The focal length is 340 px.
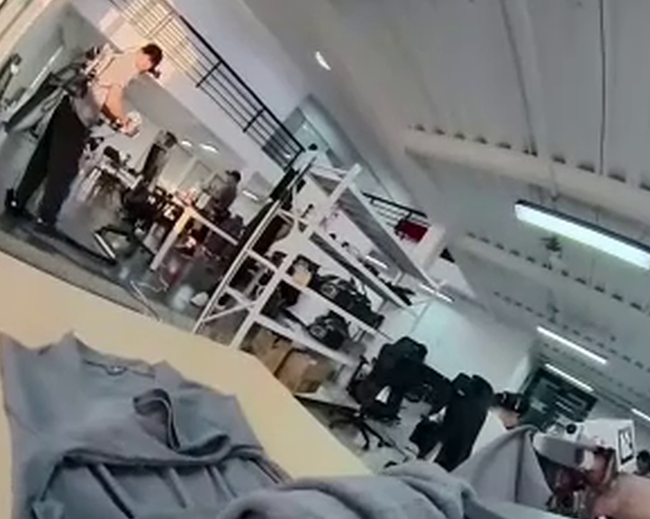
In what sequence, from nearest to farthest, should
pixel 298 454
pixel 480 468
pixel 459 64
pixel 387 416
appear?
pixel 480 468, pixel 298 454, pixel 459 64, pixel 387 416

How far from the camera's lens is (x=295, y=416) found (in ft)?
2.77

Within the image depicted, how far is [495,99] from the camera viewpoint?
2243mm

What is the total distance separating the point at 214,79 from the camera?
24.727ft

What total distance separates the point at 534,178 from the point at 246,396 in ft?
8.39

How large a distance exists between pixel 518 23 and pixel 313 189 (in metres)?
2.09

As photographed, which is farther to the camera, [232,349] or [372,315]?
[372,315]

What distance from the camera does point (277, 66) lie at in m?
8.09

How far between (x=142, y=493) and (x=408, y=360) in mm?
2892

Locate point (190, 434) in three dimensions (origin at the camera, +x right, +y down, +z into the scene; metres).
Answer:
(-0.212, 0.244, 0.469)

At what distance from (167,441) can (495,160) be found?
287.7 centimetres

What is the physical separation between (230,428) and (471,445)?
171.5cm

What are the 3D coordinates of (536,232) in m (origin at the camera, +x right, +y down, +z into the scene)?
(2.214, -0.379, 3.203)

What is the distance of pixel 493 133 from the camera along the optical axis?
2.57 metres

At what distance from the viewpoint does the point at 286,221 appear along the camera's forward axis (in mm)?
3123

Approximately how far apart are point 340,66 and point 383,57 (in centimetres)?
36.0

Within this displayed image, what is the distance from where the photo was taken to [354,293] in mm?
3373

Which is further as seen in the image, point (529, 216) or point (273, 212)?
point (273, 212)

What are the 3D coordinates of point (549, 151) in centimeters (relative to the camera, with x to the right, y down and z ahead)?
(162.8, -91.2, 221.6)

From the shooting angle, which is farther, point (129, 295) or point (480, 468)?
point (129, 295)

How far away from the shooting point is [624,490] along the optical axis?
268 millimetres

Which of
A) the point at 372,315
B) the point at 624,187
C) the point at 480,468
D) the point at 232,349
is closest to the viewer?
the point at 480,468

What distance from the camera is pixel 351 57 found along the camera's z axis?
2.79m
